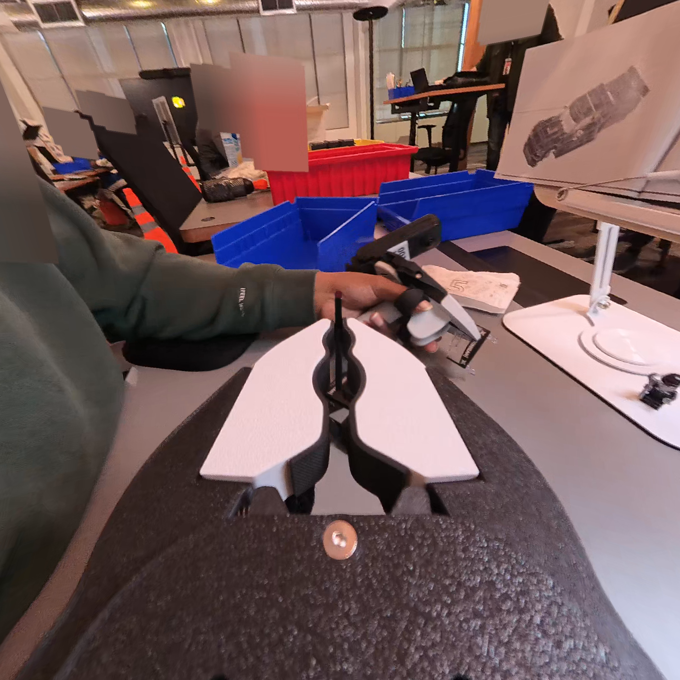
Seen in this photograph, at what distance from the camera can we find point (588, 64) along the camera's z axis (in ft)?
0.89

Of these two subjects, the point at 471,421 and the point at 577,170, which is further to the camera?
the point at 577,170

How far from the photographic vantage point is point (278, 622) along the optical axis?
41mm

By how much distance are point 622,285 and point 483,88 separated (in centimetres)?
309.5

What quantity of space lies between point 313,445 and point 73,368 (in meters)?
0.31

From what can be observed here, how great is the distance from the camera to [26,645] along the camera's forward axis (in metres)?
0.18

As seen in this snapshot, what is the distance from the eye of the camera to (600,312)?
38.0cm

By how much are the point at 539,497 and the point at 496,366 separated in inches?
12.03

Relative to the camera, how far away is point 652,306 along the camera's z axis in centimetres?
39.3

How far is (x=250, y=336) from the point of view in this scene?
0.41 metres

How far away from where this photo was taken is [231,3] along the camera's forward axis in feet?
15.36

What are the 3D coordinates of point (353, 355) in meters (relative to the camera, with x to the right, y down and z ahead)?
(0.005, 0.006, 0.102)

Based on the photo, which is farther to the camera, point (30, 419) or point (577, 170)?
point (577, 170)

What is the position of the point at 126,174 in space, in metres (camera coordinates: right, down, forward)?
(-0.627, -0.485, 0.837)

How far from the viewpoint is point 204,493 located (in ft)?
0.20

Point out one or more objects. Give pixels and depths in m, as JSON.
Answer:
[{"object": "plate", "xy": [466, 348], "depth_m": 0.316}, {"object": "open instruction booklet", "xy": [596, 111], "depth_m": 0.267}, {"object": "red bin", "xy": [342, 173], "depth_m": 0.765}, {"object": "small black lego assembly", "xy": [658, 390], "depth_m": 0.259}, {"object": "white paper bag", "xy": [475, 287], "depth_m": 0.463}]

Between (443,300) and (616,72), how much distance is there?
0.24m

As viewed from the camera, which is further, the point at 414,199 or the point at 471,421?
the point at 414,199
